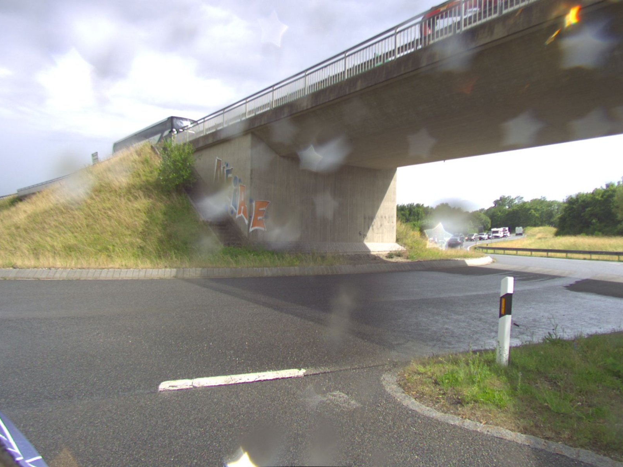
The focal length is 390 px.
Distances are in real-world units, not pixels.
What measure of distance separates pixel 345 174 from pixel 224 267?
39.0 feet

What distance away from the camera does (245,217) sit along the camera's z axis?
18.6m

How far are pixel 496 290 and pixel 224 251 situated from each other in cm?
1026

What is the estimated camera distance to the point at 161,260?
43.9 feet

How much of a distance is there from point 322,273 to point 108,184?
13.2m

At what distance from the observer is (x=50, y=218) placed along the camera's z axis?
58.0ft

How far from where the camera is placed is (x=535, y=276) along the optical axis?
544 inches

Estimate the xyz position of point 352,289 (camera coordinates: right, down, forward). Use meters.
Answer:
(1.06, 1.41, 10.06)

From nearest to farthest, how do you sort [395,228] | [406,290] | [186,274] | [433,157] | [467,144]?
[406,290] < [186,274] < [467,144] < [433,157] < [395,228]

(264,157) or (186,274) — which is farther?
(264,157)

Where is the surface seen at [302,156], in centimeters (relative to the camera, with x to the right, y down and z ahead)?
(-47, -377, 1949)

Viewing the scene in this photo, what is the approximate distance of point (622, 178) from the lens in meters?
63.4

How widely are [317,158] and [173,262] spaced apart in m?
9.43

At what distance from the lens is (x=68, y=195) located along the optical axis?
20745 mm

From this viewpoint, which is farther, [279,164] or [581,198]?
[581,198]

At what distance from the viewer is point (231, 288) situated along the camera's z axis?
9.81 metres

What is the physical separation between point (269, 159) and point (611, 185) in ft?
271

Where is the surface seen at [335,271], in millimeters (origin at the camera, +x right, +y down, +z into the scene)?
(806, 1248, 13304)

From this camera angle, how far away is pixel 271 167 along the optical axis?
756 inches

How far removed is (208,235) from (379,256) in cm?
987

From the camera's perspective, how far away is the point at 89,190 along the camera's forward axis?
19.4 m

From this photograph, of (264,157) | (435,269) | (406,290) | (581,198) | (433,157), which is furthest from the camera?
(581,198)

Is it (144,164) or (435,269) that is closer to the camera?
(435,269)
